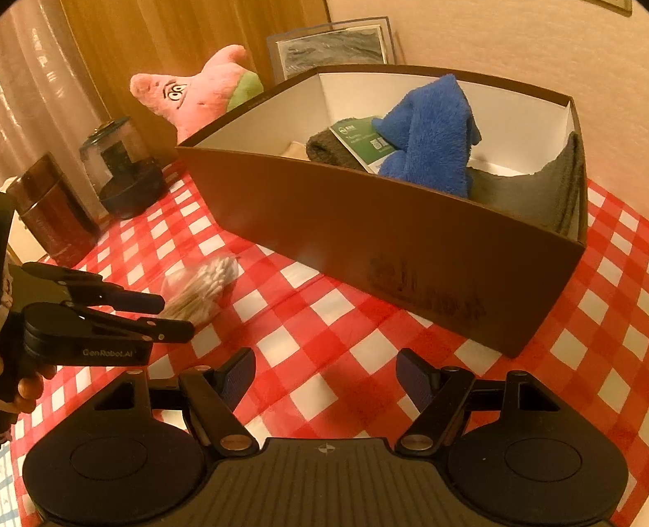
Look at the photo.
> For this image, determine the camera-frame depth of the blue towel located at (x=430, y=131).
It's 18.5 centimeters away.
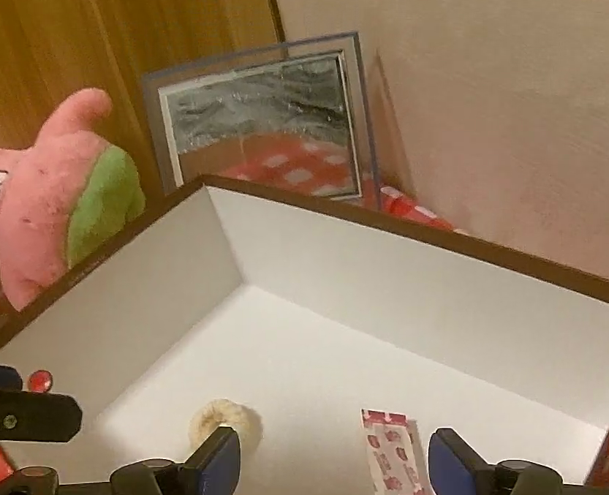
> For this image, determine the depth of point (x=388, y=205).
It's 55.1 centimeters away.
